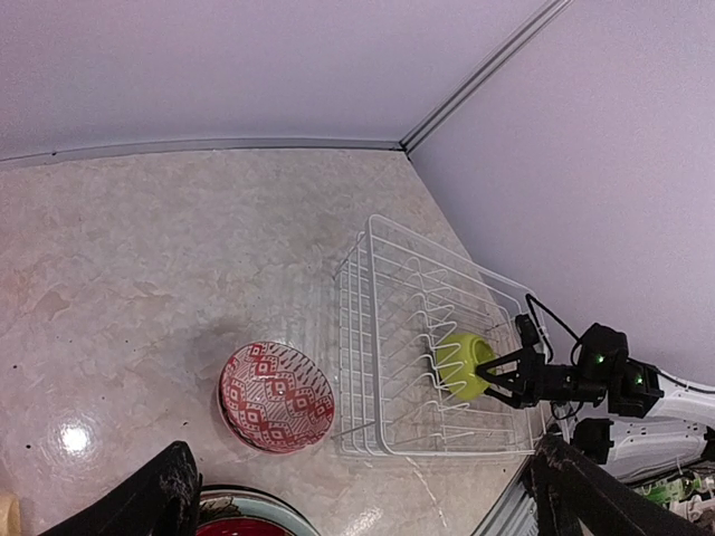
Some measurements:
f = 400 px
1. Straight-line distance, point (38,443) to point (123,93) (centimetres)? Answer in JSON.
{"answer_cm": 41.9}
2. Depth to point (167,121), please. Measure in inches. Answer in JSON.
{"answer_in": 19.9}
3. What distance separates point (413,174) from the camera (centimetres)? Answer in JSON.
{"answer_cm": 89.0}
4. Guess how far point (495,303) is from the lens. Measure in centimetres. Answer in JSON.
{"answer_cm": 82.4}
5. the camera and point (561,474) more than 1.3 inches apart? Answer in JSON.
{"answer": true}
